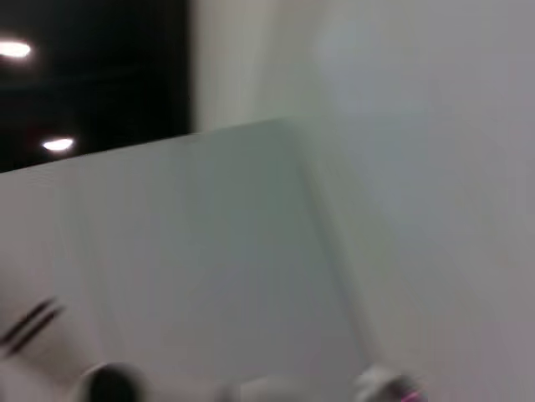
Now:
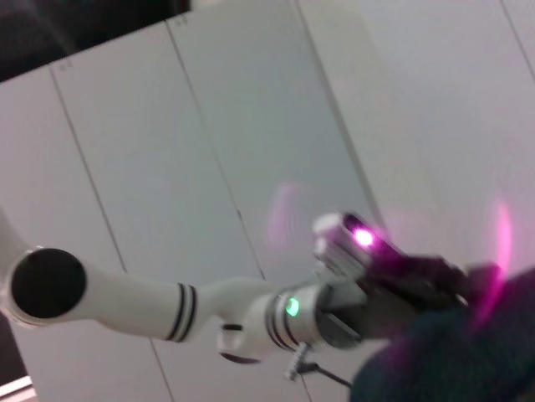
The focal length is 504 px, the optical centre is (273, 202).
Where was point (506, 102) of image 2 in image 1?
[491, 269]
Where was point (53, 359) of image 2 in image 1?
out of view
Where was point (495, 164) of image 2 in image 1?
[479, 318]
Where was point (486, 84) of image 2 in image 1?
[475, 249]
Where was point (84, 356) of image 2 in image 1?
out of view
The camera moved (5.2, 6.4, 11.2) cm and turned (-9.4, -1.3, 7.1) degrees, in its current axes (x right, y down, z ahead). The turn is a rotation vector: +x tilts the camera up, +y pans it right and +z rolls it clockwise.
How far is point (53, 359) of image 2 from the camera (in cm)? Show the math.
Same point in image 1: out of view, so can't triangulate
Depth by eye ≈ 147.6 cm
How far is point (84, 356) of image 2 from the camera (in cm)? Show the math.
Same point in image 1: out of view, so can't triangulate
Depth by eye ≈ 147.8 cm
